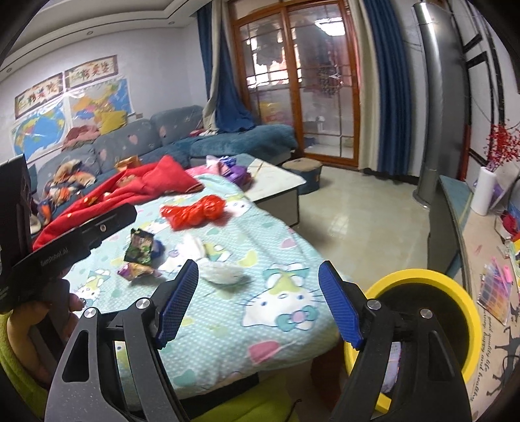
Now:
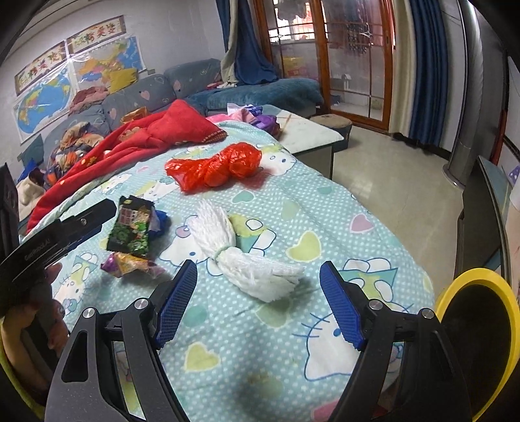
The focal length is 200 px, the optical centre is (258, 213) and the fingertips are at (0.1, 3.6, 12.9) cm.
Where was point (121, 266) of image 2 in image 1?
[133, 271]
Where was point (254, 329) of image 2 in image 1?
[214, 302]
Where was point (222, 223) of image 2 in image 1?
[198, 247]
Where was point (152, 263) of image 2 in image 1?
[154, 270]
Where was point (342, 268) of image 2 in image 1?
[267, 268]
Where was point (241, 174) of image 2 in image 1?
[212, 216]
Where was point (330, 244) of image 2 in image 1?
[263, 256]
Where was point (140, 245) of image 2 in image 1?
[145, 260]
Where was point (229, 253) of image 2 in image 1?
[201, 261]
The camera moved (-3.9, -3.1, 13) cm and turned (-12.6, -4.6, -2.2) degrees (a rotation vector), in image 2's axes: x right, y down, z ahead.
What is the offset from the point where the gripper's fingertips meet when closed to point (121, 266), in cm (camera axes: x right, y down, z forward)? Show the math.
In image 1: (133, 271)
Lens distortion: too large to triangulate
Estimated depth ~ 17.1 cm
Right of the camera ~ -14.7 cm
Down from the camera ~ 5.7 cm
From the fingertips = (right, down, depth) - fingertips = (-14.7, 5.7, 17.1) - (0.1, 3.6, 12.9) = (-14.8, 2.1, 4.2) cm
Between the fingers? no
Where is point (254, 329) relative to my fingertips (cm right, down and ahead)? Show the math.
In image 1: (214, 302)
Lens distortion: significant, but it mostly cancels in the depth
Corrected for the turn = (214, 302) rotated by (12.6, 4.6, 2.2) degrees = (231, 251)
Parallax in y = 251 - 329 = -78 px
Pixels from centre = 251 - 213 = 38 px
Depth = (focal length * move down - pixels from centre * move ahead) / parallax = (200 * (-3.1) - 38 * 13) / (-78) = (-620 - 494) / (-78) = -1114 / (-78) = 14.3 cm
Right of the camera ~ -0.3 cm
Down from the camera ~ 9.6 cm
From the fingertips = (right, down, depth) - fingertips = (-0.3, 9.6, 14.3) - (0.1, 3.6, 12.9) = (-0.4, 6.0, 1.4) cm
Between the fingers? no
